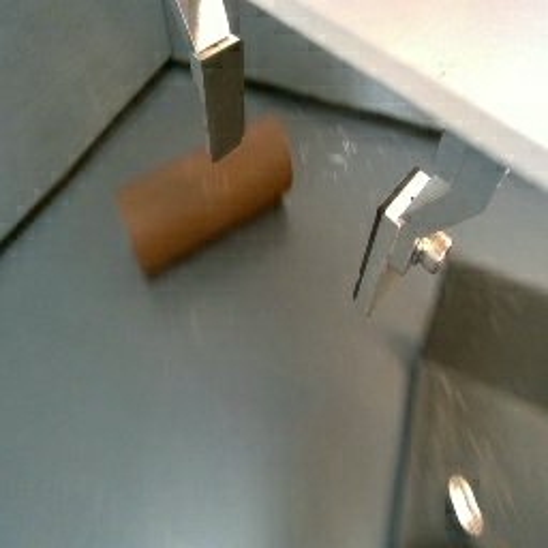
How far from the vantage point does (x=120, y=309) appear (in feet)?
0.628

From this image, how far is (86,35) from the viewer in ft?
0.843

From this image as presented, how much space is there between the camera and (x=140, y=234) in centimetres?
17.5

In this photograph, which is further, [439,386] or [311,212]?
[311,212]

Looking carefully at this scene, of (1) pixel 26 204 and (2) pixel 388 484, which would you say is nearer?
(2) pixel 388 484

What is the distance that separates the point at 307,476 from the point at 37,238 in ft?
0.663

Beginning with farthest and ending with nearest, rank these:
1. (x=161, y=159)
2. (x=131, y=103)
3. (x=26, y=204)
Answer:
(x=131, y=103)
(x=161, y=159)
(x=26, y=204)

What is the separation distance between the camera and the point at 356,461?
0.150m

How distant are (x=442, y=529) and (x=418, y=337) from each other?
0.071 meters

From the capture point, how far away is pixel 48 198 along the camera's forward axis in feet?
0.776

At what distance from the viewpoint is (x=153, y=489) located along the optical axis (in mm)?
147

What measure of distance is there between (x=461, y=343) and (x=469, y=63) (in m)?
0.122

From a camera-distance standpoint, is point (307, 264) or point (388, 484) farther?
point (307, 264)

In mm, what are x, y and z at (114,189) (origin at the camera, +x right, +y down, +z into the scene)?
(-110, -47, 240)

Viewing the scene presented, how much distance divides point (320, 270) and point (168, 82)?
0.208 m

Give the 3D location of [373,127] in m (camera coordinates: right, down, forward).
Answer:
(0.085, -0.090, 0.267)

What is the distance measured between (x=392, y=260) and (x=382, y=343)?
72 millimetres

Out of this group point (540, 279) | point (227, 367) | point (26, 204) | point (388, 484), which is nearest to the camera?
point (388, 484)

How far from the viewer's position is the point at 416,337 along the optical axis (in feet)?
0.586

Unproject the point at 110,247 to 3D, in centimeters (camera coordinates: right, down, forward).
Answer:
(-10.1, -1.4, 21.3)

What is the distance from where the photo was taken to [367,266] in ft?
0.405

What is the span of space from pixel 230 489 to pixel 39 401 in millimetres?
103

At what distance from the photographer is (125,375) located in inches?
6.77
